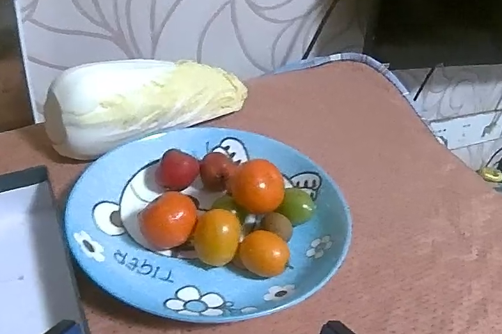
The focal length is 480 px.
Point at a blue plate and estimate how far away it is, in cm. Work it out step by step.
Position in the image: (172, 285)
Edges: (64, 225), (350, 225)
Size in pixels = 350 − 64 = 286 px
Real size ≈ 19.5 cm
Depth = focal length × real size / size in pixels = 480 × 19.5 / 286 = 32.7 cm
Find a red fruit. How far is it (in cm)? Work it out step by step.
Position in the image: (176, 173)
Edges: (160, 163), (195, 179)
Size in pixels = √((195 − 160)² + (179 − 163)²) = 38 px
Real size ≈ 2.9 cm
Depth = focal length × real size / size in pixels = 480 × 2.9 / 38 = 36.6 cm
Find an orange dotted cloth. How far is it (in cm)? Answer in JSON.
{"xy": [446, 274], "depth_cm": 32.5}
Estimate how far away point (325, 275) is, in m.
0.289
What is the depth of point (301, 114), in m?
0.490
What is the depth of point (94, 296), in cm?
30.4
